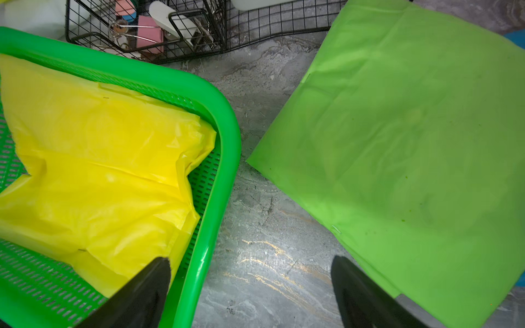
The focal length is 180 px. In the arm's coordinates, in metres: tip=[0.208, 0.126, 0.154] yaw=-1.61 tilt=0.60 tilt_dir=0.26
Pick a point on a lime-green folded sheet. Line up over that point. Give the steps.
Lime-green folded sheet: pixel (398, 141)
Spot straight below the gripper: (277, 217)
Error right in the picture: about 0.118 m
Error up in the picture: about 0.077 m
Picture right, in the arm's axes = (cos(yaw), sin(yaw)) = (cos(-1.61), sin(-1.61)) = (-0.039, -0.999)
Picture up, in the arm's axes = (-sin(yaw), cos(yaw)) = (0.999, -0.039)
Move = error right * picture right + error up * picture up = 0.118 * (-0.039, -0.999) + 0.077 * (0.999, -0.039) = (0.072, -0.121) m
New position = tip + move = (0.208, 0.126) + (0.072, -0.121) = (0.280, 0.005) m
Distance to move = sqrt(0.072^2 + (-0.121)^2) = 0.141 m
Lined up before the move (within 0.02 m)? 0.141 >= 0.02, so no
